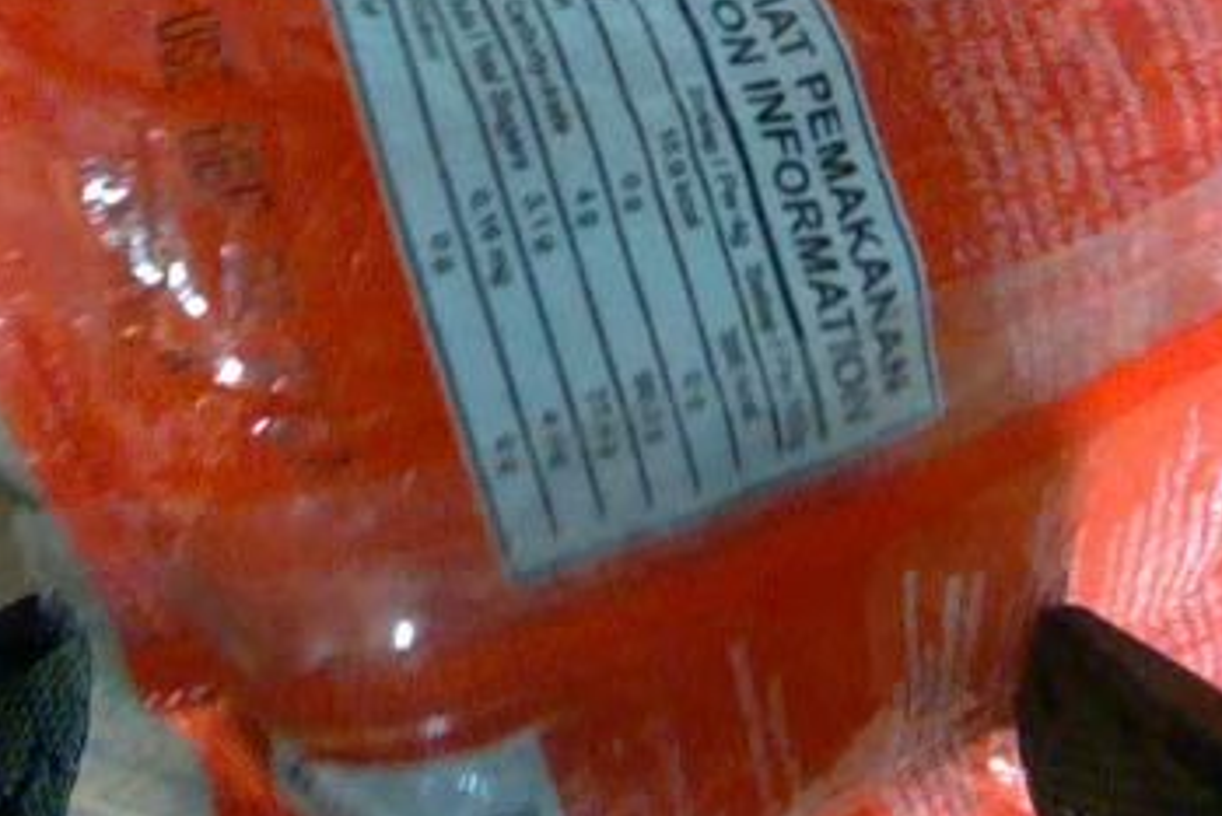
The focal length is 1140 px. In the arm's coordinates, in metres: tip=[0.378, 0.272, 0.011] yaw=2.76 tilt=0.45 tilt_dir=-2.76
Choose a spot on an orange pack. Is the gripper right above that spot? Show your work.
Orange pack: at (709, 285)
Going straight down, the gripper lands at: (544, 661)
Error right in the picture ≈ 0.003 m
Error up in the picture ≈ 0.035 m
Picture right, in the arm's axes = (cos(yaw), sin(yaw)) = (cos(2.76), sin(2.76)) = (-0.928, 0.372)
Picture up, in the arm's axes = (-sin(yaw), cos(yaw)) = (-0.372, -0.928)
Move = error right × picture right + error up × picture up = 0.003 × (-0.928, 0.372) + 0.035 × (-0.372, -0.928) = (-0.016, -0.031) m
Target = tip + move = (0.378, 0.272) + (-0.016, -0.031) = (0.362, 0.241) m
Length of the move = √((-0.016)² + (-0.031)²) = 0.035 m
Lined up (within 0.02 m)? 0.035 ≥ 0.02, so no
